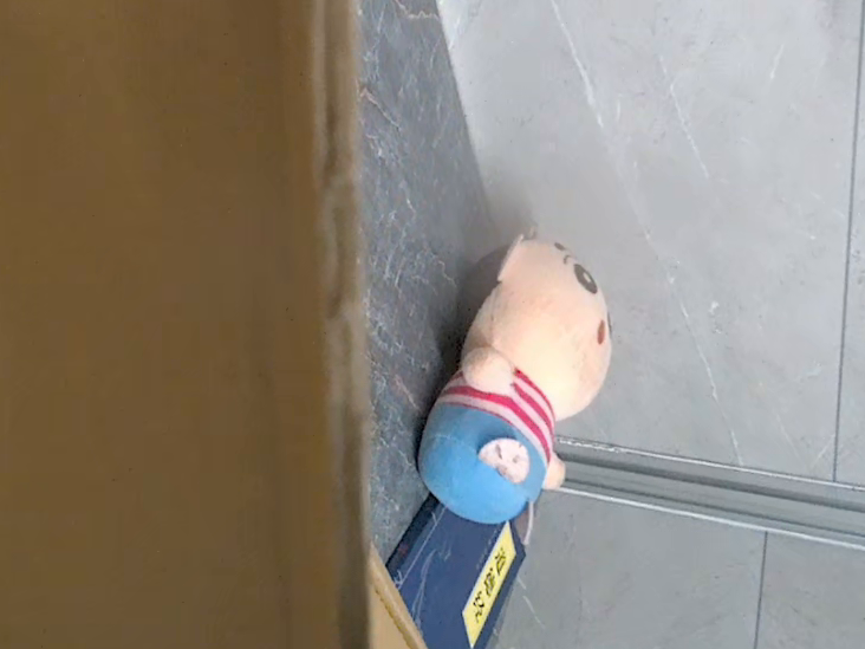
**Suppose the photo is turned upside down. Does the plush doll end up nearer the bottom than the blue book?**
yes

**If the robot collected items in top-down order as shown in the photo, which of the plush doll or the blue book would be collected later?**
the blue book

